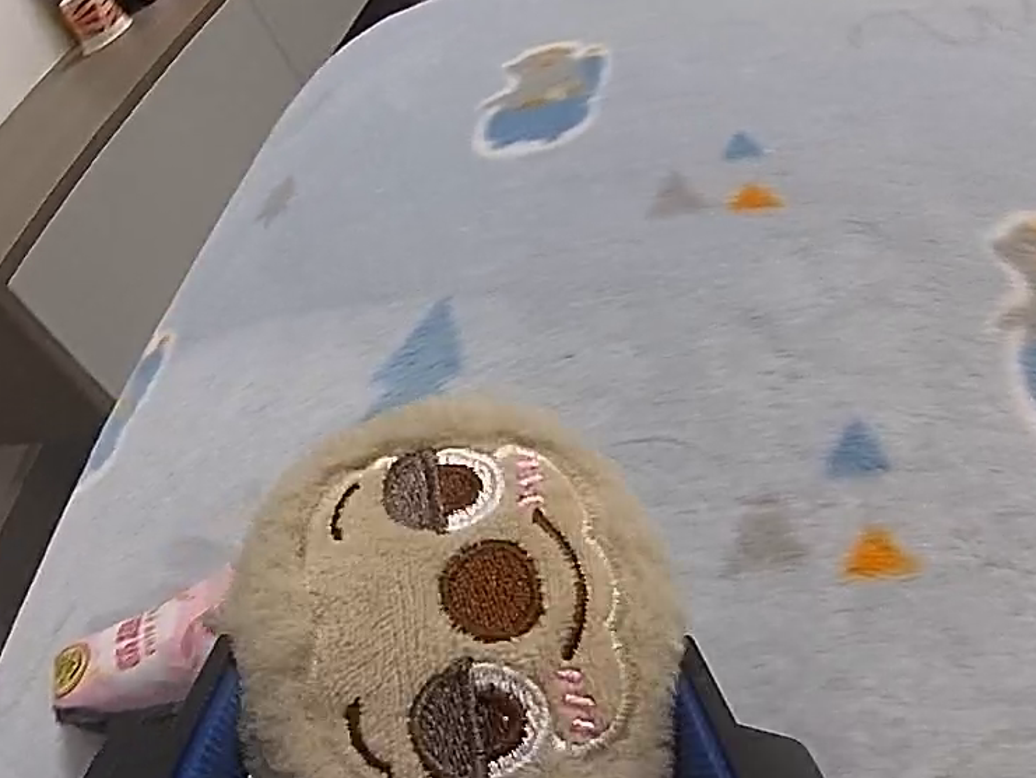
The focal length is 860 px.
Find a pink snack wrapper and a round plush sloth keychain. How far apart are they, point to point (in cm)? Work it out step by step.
Pink snack wrapper: pixel (150, 654), depth: about 21.7 cm
Round plush sloth keychain: pixel (452, 621), depth: about 10.6 cm
Difference across the image: about 8.7 cm
Depth difference = 21.7 - 10.6 = 11.1 cm
Straight-line distance = sqrt(difference across the image^2 + depth difference^2) = sqrt(8.7^2 + 11.1^2) = 14.1 cm
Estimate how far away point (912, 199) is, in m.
0.236
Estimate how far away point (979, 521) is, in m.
0.174
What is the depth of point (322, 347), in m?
0.298
